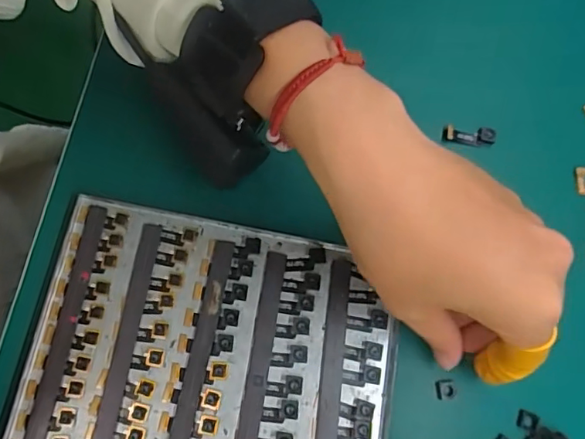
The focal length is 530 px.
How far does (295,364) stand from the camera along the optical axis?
27.5 cm

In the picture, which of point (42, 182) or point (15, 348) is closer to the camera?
point (15, 348)

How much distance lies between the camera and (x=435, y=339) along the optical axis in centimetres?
25.6

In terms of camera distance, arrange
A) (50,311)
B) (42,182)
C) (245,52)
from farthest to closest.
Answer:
(42,182) → (50,311) → (245,52)

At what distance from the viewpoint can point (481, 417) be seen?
0.923ft

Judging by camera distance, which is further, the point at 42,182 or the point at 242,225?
the point at 42,182

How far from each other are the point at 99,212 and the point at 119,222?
1.2 cm

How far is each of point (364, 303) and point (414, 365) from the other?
0.039 metres

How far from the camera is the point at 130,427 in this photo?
0.258 metres

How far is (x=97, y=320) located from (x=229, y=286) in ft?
0.234

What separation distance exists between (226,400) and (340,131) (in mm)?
148

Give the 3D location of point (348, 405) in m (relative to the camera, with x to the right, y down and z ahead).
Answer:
(0.027, 0.092, 0.275)

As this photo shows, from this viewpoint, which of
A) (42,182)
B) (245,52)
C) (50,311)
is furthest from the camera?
(42,182)

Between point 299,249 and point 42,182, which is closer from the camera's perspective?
point 299,249

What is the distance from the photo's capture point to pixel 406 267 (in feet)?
0.697

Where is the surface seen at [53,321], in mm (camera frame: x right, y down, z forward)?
(-125, 53, 266)

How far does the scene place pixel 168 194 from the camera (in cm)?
28.2

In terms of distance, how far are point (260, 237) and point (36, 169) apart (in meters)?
0.244

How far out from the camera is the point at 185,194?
28.1 cm

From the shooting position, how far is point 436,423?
11.04 inches

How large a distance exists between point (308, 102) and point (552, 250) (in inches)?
4.25

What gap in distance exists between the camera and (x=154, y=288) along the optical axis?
0.276 metres

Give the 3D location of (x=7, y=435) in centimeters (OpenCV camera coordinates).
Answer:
(-14.0, 10.6, 25.0)
